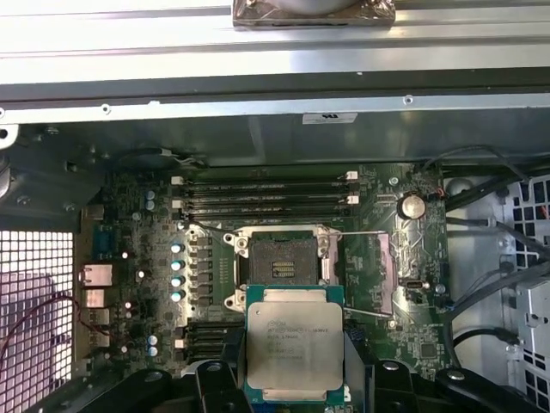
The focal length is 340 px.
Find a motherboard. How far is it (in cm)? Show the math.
Location: (184, 238)
Opposite edges: (82, 268), (448, 271)
Span in the image = sqrt((448 - 82)^2 + (271 - 268)^2) = 366 px
True span: about 30.2 cm
Distance = focal length * true span / span in the image = 340 * 30.2 / 366 = 28.1 cm
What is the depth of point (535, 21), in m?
0.323
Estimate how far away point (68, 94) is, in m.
0.156
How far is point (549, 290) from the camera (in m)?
0.211
